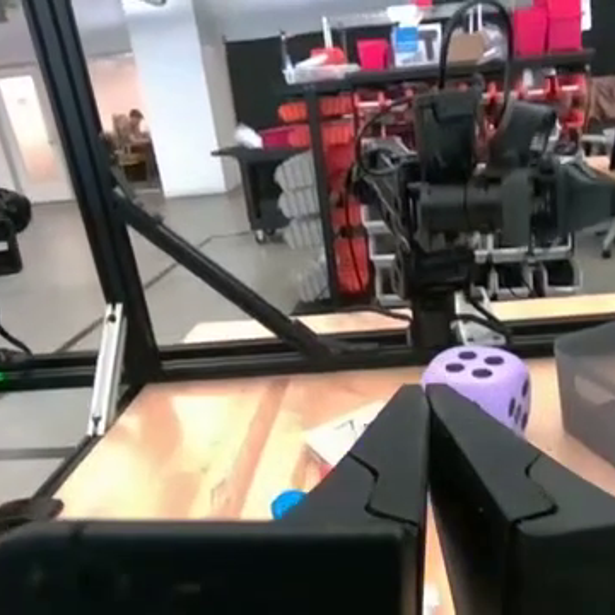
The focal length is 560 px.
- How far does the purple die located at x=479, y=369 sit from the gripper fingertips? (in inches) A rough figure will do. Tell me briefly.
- Around 15 in, I'd say.
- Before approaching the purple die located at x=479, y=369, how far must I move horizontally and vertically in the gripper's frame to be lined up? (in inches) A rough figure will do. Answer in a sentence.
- The gripper should go 3 in right and 6 in down.
